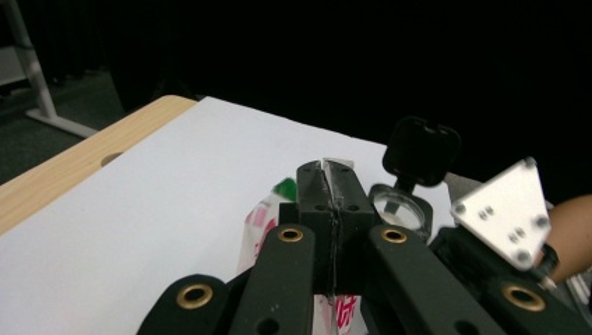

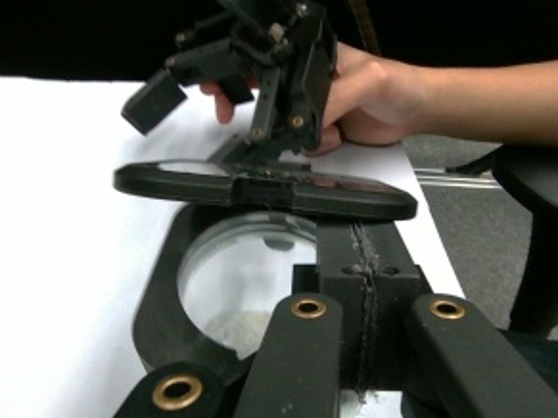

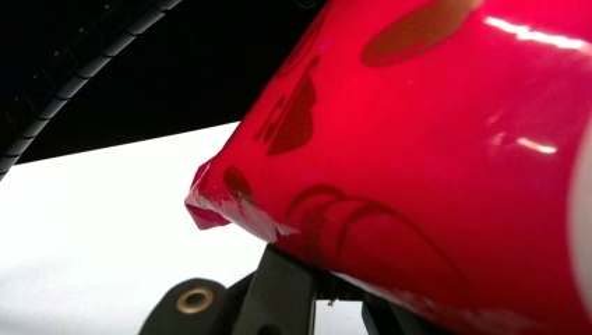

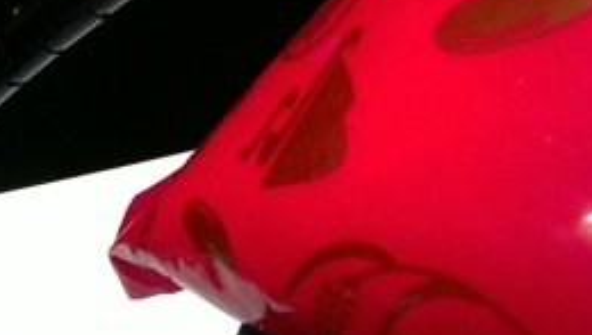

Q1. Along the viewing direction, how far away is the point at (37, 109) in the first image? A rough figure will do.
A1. Roughly 170 cm.

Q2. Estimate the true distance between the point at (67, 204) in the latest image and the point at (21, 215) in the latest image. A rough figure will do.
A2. Roughly 3 cm.

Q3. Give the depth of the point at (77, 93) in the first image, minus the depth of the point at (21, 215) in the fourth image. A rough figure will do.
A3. 159 cm.

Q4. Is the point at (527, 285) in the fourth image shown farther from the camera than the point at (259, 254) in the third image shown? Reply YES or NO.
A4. NO.

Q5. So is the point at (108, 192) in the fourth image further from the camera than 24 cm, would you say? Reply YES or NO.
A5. YES.

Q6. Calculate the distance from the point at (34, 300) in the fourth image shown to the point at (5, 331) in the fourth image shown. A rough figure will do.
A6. Roughly 3 cm.

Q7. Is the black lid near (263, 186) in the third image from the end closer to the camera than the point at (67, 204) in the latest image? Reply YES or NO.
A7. YES.

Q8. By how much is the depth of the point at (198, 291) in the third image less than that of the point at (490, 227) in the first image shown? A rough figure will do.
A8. 13 cm.

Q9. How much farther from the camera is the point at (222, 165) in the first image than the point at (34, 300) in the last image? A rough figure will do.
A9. 20 cm.

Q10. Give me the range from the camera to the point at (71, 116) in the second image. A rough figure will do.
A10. Roughly 35 cm.

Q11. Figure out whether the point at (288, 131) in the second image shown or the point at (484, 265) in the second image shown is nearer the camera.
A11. The point at (288, 131) in the second image shown.

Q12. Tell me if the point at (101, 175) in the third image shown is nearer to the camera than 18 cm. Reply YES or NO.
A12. NO.

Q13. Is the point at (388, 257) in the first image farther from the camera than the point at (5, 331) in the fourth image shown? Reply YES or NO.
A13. NO.

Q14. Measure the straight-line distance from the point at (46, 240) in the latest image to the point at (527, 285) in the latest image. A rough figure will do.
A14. Roughly 35 cm.

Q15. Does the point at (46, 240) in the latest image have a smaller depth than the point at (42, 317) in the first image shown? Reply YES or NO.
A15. NO.

